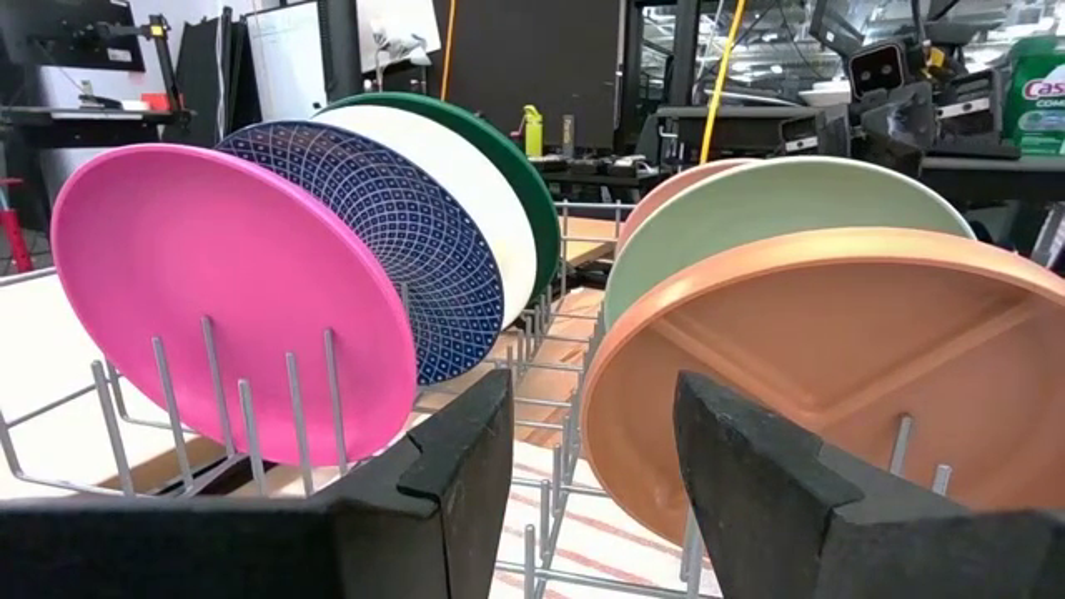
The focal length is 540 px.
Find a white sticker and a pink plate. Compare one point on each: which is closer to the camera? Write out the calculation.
White sticker: at (117, 55), depth ≈ 270.4 cm
Pink plate: at (193, 238), depth ≈ 27.4 cm
Compare the depths: 27.4 < 270.4
Answer: pink plate
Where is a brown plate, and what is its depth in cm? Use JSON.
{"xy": [867, 325], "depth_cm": 18.7}
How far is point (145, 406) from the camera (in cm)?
46.0
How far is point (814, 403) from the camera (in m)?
0.213
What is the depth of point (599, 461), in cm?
23.7
